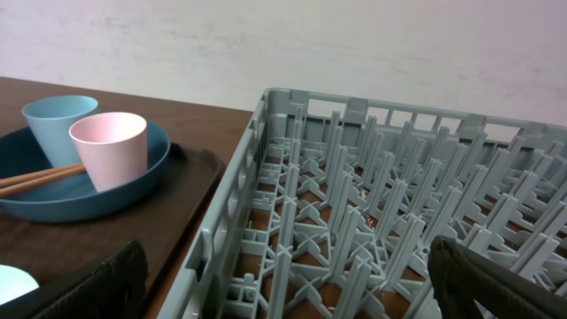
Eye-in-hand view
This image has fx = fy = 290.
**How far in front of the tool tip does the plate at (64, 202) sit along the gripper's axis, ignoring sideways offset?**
153 mm

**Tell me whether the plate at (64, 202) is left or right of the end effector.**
left

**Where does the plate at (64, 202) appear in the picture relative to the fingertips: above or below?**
above

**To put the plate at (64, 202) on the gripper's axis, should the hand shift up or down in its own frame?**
down

